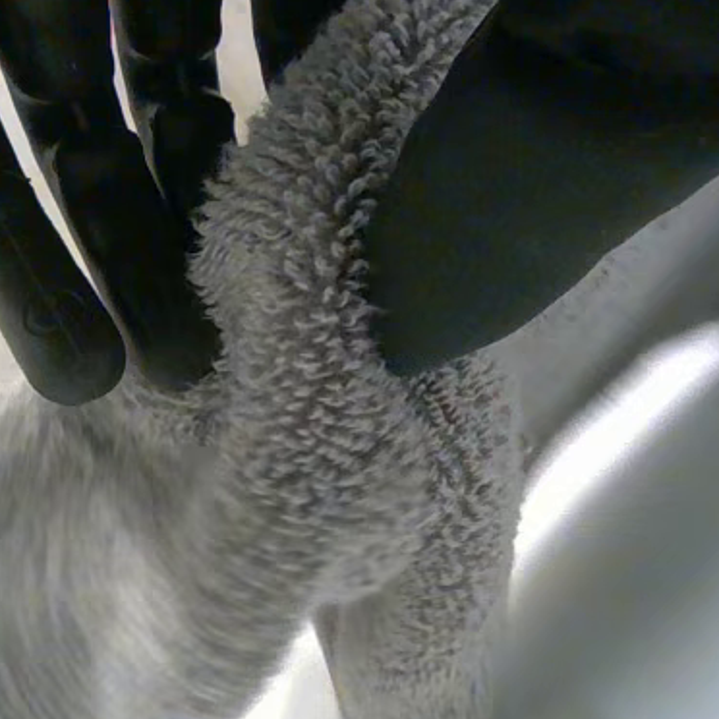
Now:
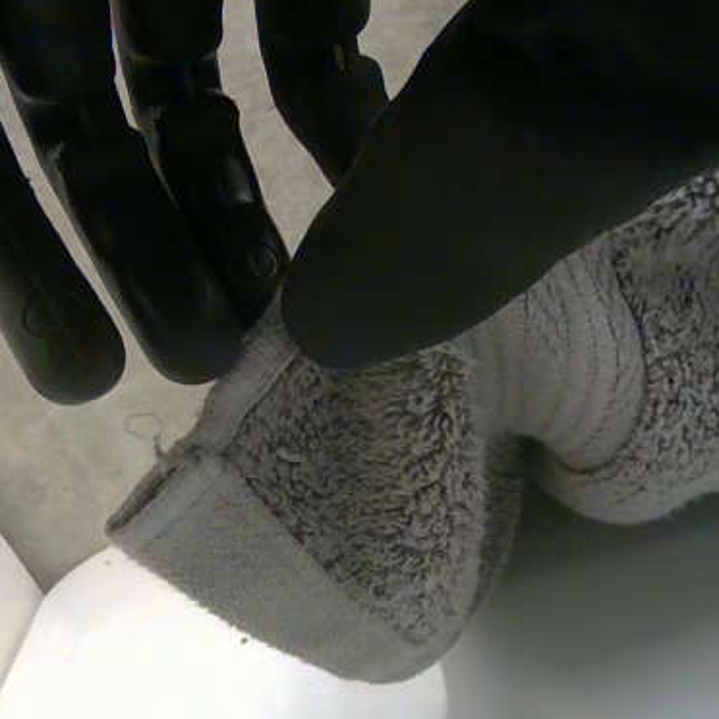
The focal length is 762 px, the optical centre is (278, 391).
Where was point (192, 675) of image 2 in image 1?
out of view
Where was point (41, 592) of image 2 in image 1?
out of view
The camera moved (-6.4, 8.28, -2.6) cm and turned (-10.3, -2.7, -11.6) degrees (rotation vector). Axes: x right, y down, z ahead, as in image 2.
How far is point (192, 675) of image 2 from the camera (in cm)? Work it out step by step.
Same point in image 1: out of view, so can't triangulate
Depth ≈ 42.3 cm
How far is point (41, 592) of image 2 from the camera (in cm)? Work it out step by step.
Same point in image 1: out of view, so can't triangulate
Depth ≈ 67.9 cm
